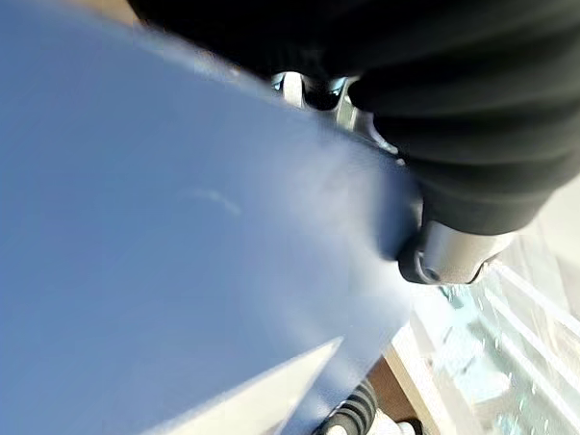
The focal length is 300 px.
Find the distance between the surface at <516, 150> and the surface at <498, 115>. Reply in plain English. Answer: The 3D distance between the surface at <516, 150> and the surface at <498, 115> comes to 0.8 cm.
Find the distance between the surface at <383, 288> and the surface at <372, 262>. Reply in plain English. Answer: The 3D distance between the surface at <383, 288> and the surface at <372, 262> comes to 2.9 cm.
Find the distance between the surface at <494, 11> and the surface at <303, 313>. Reply in plain English. Answer: The 3D distance between the surface at <494, 11> and the surface at <303, 313> comes to 9.2 cm.
Do you think the surface at <303, 313> or the surface at <498, 115> is closer to the camera? Reply in plain English. Answer: The surface at <303, 313> and the surface at <498, 115> differ in depth, and the closer of them is the surface at <498, 115>.
what depth is the surface at <516, 150> at
Reply in plain English. Answer: The distance between the lens and the surface at <516, 150> is 6.0 cm.
Report the depth value at the surface at <494, 11>. Reply in plain English. Answer: In this image, the depth of the surface at <494, 11> is roughly 4.7 cm.
please estimate depth for the surface at <372, 262>
Reply in plain English. Answer: The camera sees the surface at <372, 262> at a depth of 11.4 cm.
